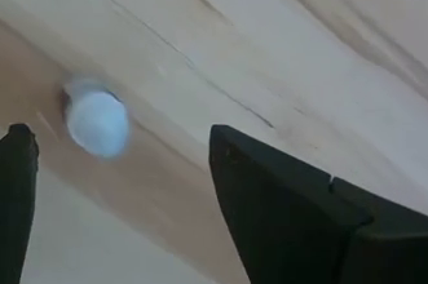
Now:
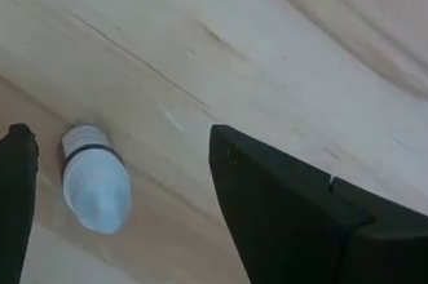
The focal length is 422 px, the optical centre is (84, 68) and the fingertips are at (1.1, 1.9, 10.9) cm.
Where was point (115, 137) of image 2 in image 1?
[112, 87]
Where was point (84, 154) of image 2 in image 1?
[87, 97]
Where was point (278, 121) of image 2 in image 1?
[257, 82]
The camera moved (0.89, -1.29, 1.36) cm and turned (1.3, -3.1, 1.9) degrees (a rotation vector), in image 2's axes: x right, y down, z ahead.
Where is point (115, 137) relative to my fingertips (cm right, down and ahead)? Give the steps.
Match in image 1: (112, 87)
Lens distortion: small
With the camera's turn undone = (112, 87) rotated by (-1.3, 3.1, -1.9) degrees = (136, 95)
Parallax in y = 95 - 137 = -42 px
Pixels from centre = 95 - 68 = 27 px
Depth = (focal length * move down - pixels from centre * move ahead) / parallax = (422 * (-1.29) - 27 * 1.36) / (-42) = (-544.38 - 36.72) / (-42) = -581.1 / (-42) = 13.8 cm
Right of the camera = (x - centre x) * depth / focal length = (115 - 84) * 13.8 / 422 = 1.0 cm
Down from the camera = (y - centre y) * depth / focal length = (137 - 68) * 13.8 / 422 = 2.3 cm
From the fingertips = (right, down, depth) - fingertips = (1.0, 2.3, 13.8) - (1.1, 1.9, 10.9) = (-0.1, 0.4, 2.9) cm
Between the fingers? no
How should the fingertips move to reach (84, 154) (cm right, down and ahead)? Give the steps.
Match in image 1: (87, 97)
Lens distortion: small
With the camera's turn undone = (87, 97) rotated by (-1.3, 3.1, -1.9) degrees = (111, 106)
Parallax in y = 106 - 154 = -48 px
Pixels from centre = 106 - 68 = 38 px
Depth = (focal length * move down - pixels from centre * move ahead) / parallax = (422 * (-1.29) - 38 * 1.36) / (-48) = (-544.38 - 51.68) / (-48) = -596.06 / (-48) = 12.4 cm
Right of the camera = (x - centre x) * depth / focal length = (84 - 84) * 12.4 / 422 = 0.0 cm
Down from the camera = (y - centre y) * depth / focal length = (154 - 68) * 12.4 / 422 = 2.5 cm
From the fingertips = (right, down, depth) - fingertips = (0.0, 2.5, 12.4) - (1.1, 1.9, 10.9) = (-1.1, 0.6, 1.5) cm
Between the fingers? maybe
